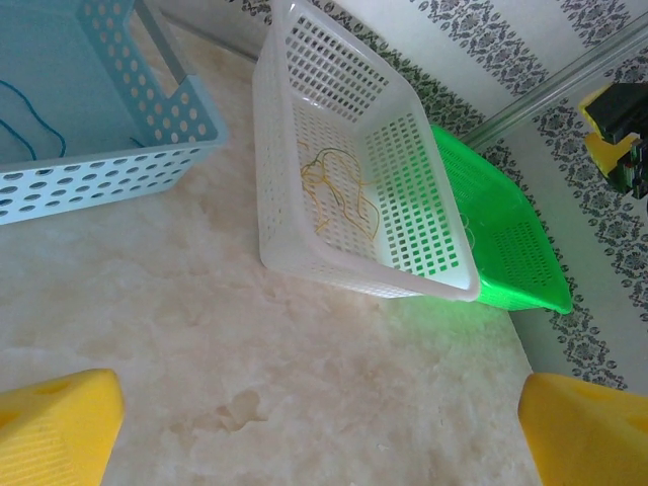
[request] Would the gripper still be short of the blue basket near (112, 172) after advancing 5 inches in the direction it points?
A) No
B) Yes
[reply] B)
[request] Left or right: which way must the jaws travel to line up with the blue basket near (112, 172)?
A) right
B) left
[reply] B)
